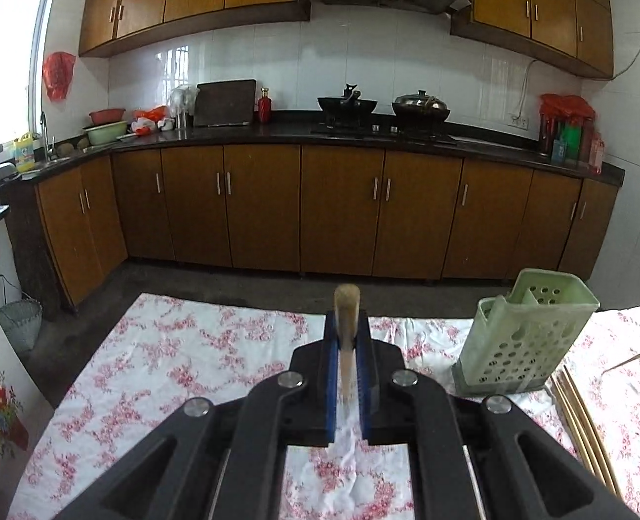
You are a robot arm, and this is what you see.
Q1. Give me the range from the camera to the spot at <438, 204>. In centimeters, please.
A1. 136.2 cm

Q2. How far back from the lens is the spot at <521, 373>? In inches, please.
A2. 10.8 in

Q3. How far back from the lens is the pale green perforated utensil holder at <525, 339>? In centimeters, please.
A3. 24.4 cm

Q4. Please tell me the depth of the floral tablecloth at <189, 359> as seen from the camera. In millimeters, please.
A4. 344 mm

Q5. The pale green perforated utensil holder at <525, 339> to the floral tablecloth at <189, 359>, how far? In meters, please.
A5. 0.383 m

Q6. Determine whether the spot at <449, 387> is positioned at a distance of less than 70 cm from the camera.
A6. Yes

